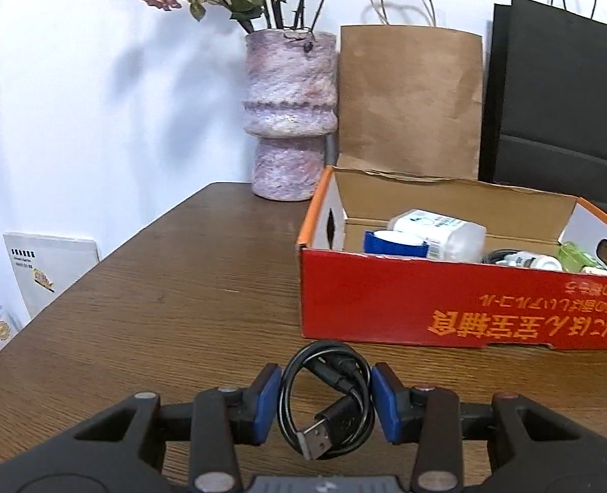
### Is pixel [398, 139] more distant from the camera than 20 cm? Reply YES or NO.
YES

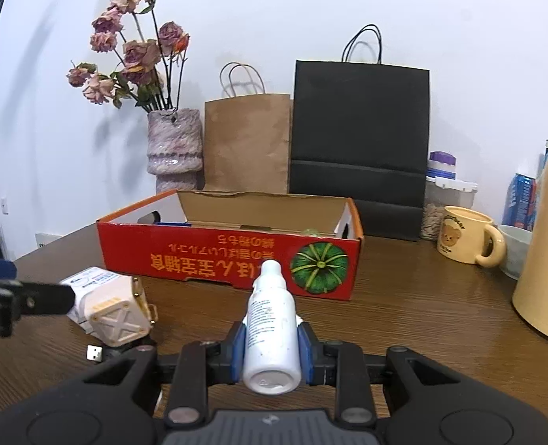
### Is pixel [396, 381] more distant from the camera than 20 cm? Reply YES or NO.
NO

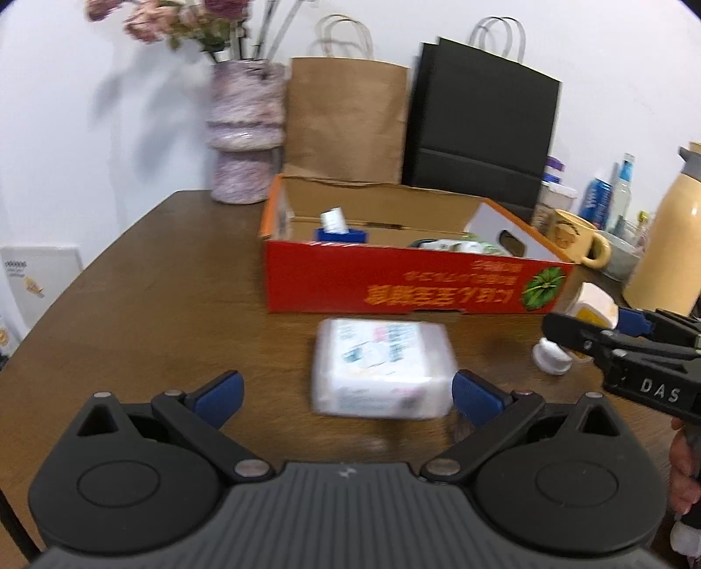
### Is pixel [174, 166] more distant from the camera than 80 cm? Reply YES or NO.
NO

